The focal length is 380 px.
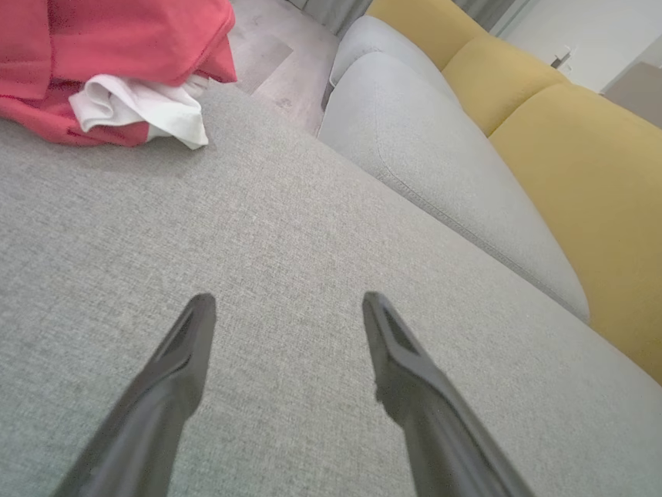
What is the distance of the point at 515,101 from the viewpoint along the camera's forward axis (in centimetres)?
164.4

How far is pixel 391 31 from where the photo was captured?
7.094ft

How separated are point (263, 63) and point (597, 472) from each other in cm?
182.9

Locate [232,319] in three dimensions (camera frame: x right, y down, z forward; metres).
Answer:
(-0.044, 0.032, 0.164)

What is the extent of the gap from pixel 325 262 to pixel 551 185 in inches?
44.92

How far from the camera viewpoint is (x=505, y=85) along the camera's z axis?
5.828 ft

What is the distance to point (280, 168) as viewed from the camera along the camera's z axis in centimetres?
28.2

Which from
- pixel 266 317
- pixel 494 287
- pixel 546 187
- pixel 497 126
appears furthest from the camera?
pixel 497 126

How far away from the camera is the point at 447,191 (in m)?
0.652

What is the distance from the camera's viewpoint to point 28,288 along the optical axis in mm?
121

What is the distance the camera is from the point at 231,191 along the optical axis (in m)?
0.224

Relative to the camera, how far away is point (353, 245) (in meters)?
0.264

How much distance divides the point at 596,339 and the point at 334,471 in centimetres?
48.7

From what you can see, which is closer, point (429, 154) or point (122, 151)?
point (122, 151)

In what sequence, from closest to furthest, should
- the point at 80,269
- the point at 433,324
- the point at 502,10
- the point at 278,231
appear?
the point at 80,269 → the point at 278,231 → the point at 433,324 → the point at 502,10

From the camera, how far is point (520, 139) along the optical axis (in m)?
1.447

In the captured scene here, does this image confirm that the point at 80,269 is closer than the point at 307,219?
Yes

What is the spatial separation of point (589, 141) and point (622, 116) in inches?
4.80

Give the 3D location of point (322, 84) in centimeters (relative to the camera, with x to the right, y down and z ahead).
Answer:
(-4.8, -86.3, 205.0)

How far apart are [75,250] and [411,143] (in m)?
0.649

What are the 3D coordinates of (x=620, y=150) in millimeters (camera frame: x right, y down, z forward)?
(734, -247, 1035)

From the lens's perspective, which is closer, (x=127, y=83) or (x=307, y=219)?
(x=127, y=83)

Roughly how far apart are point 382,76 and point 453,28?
6.136 ft
